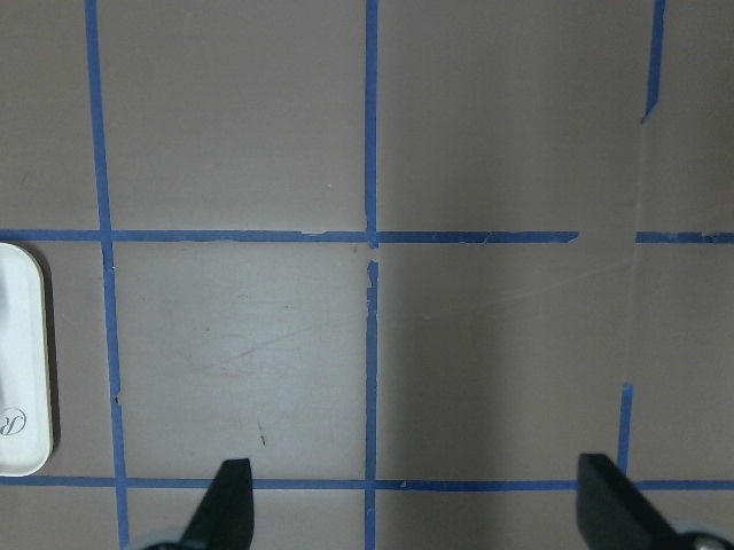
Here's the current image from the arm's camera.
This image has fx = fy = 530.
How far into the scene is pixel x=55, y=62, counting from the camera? 45.8 cm
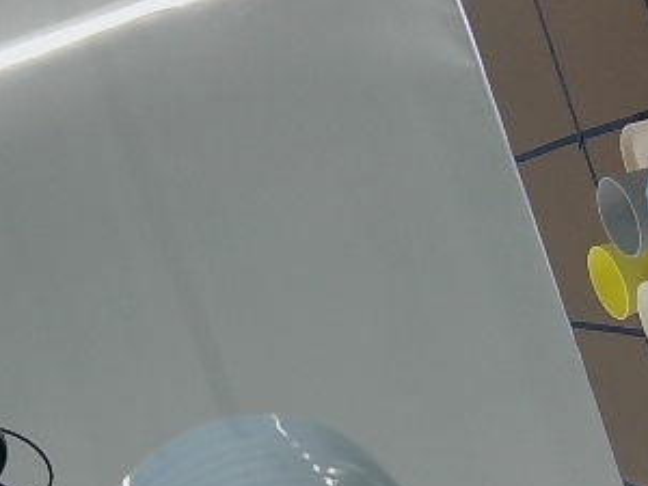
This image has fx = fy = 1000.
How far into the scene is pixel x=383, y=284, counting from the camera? 254.8 cm
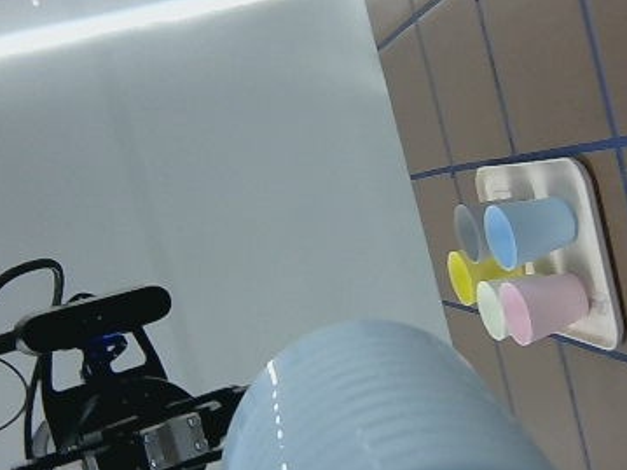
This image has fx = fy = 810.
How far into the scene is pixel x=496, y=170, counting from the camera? 108.1 cm
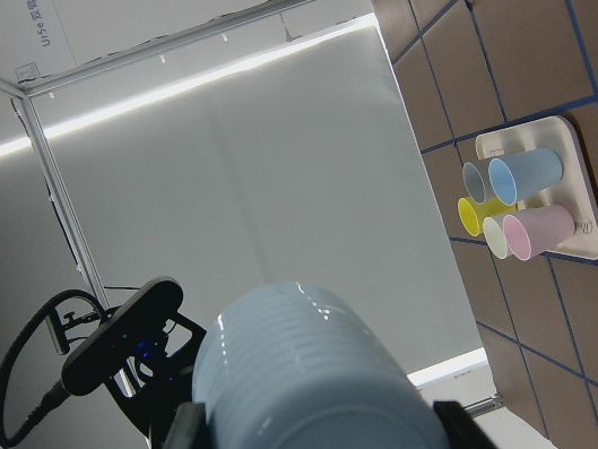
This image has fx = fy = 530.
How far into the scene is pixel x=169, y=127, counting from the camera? 246.3 cm
